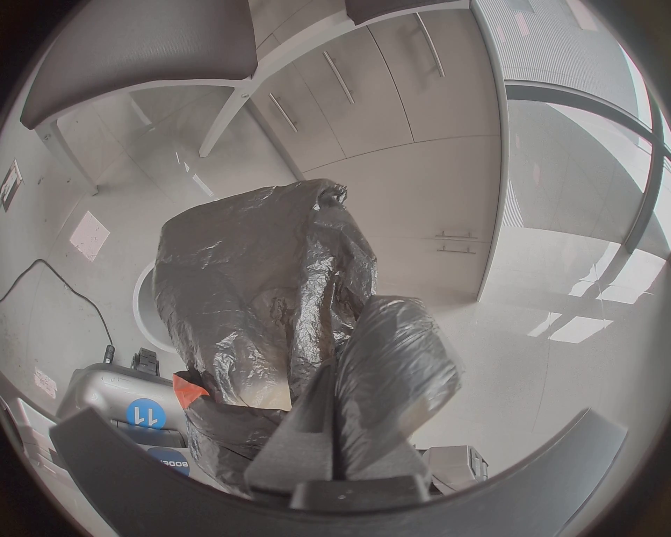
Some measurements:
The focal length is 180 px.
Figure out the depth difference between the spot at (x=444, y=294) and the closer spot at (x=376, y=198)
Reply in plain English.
Approximately 27.1 centimetres.

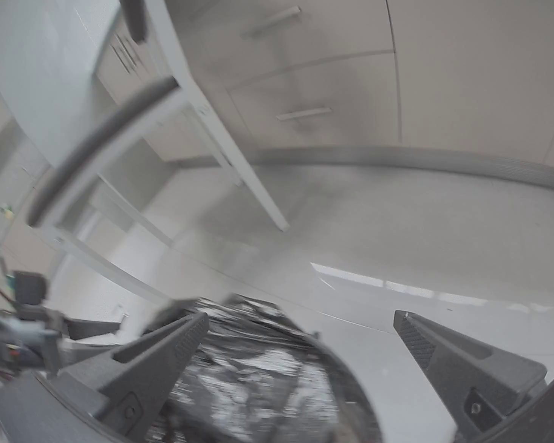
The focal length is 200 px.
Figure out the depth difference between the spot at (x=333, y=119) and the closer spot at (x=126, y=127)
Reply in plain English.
Approximately 19.9 centimetres.

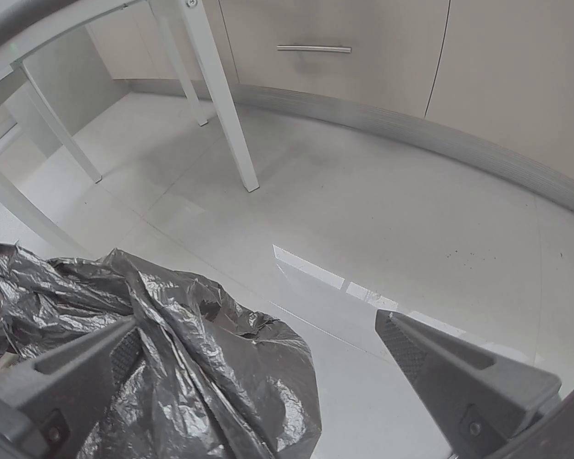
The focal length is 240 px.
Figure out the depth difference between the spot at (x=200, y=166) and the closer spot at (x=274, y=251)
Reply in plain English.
Approximately 13.3 centimetres.

